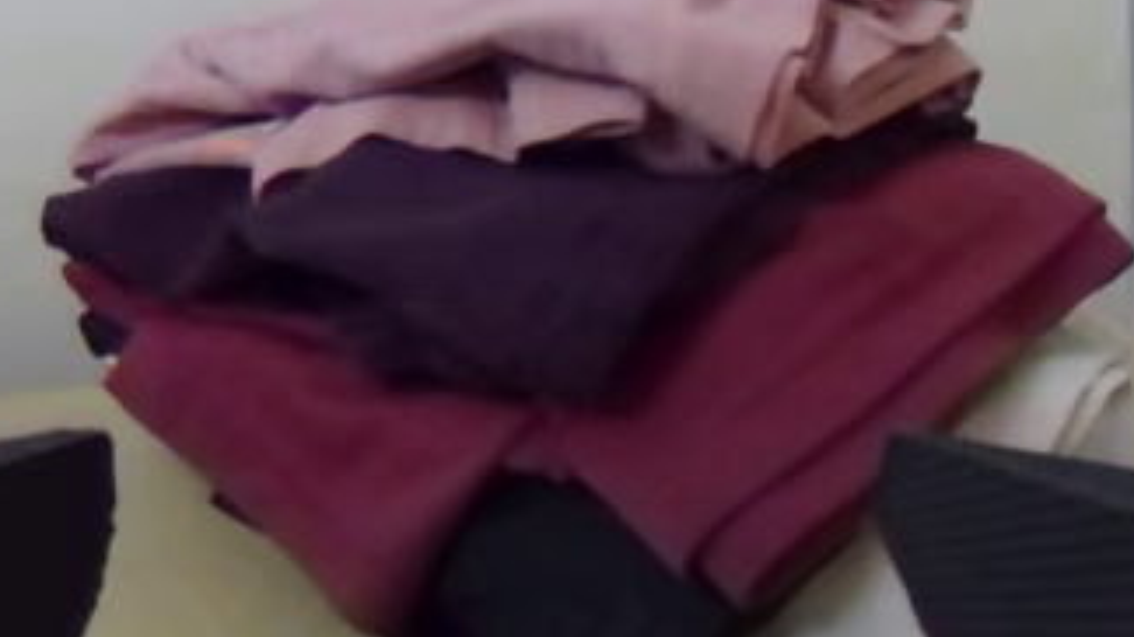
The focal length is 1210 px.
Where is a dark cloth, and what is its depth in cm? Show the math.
Position in the image: (484, 271)
Opposite edges: (506, 162), (518, 397)
Size in the image = √((518 - 506)² + (397 - 162)²) = 235 px
Physical size ≈ 5.8 cm
Distance from the camera = focal length · physical size / size in the image = 1210 · 5.8 / 235 = 29.9 cm
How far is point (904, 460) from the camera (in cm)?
9.9
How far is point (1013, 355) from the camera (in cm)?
27.7
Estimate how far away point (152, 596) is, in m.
0.362
